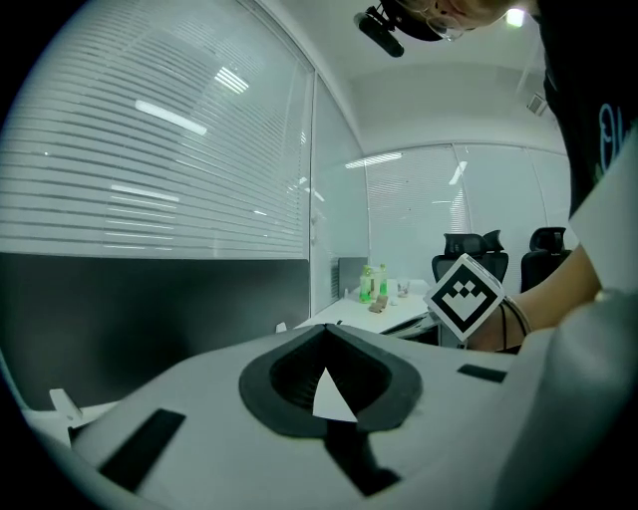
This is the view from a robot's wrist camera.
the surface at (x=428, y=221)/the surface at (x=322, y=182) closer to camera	surface at (x=322, y=182)
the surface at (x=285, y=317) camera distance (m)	0.45
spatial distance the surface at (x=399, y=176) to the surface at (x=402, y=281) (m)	1.40
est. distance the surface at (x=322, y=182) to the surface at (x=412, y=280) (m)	1.40
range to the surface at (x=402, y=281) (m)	0.89
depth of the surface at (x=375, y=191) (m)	1.76
